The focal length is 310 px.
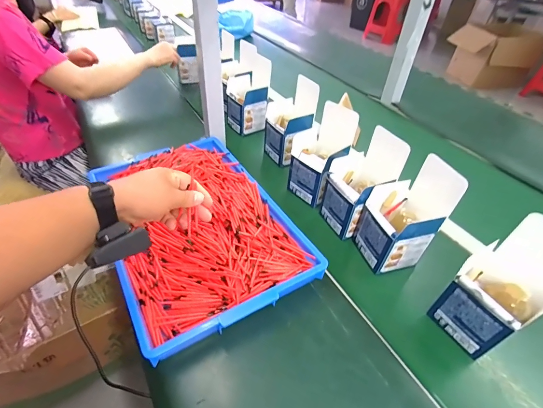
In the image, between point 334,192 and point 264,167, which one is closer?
point 334,192

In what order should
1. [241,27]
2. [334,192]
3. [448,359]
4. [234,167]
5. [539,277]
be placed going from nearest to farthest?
[539,277] < [448,359] < [334,192] < [234,167] < [241,27]

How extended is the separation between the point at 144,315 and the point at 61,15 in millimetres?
1888

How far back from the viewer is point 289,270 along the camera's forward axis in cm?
49.1

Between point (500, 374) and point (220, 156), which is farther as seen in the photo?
point (220, 156)

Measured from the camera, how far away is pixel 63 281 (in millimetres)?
801

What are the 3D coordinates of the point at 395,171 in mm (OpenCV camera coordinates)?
(207, -55, 537)

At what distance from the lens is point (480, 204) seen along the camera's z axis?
2.708ft

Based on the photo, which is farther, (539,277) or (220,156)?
(220,156)

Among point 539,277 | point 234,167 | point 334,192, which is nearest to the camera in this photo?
point 539,277

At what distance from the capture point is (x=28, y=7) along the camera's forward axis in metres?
1.487

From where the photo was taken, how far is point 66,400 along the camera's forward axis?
96.5cm

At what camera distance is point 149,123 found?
1.003 metres

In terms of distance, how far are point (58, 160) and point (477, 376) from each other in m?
1.220

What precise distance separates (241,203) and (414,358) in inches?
14.58

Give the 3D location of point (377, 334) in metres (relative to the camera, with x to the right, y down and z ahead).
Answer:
(0.148, 0.183, 0.447)

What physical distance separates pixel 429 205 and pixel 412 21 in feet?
2.035

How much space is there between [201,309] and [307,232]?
28.8cm

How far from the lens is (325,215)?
621mm

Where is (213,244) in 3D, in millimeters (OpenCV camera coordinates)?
(-97, 67, 507)

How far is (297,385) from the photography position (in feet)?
1.396

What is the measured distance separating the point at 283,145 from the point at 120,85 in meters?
0.560

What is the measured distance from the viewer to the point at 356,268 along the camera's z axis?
0.603 meters
